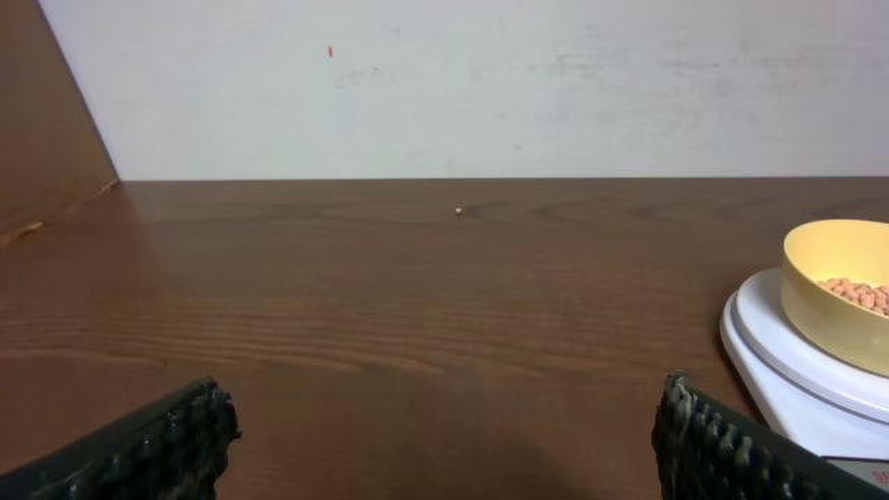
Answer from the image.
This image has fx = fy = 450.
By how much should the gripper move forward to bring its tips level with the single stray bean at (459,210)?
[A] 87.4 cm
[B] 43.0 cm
B
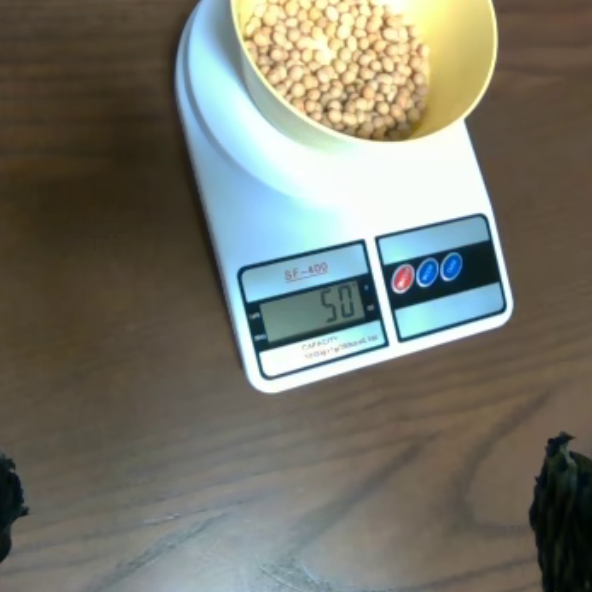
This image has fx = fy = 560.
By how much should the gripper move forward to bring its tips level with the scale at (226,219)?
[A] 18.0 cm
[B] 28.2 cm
A
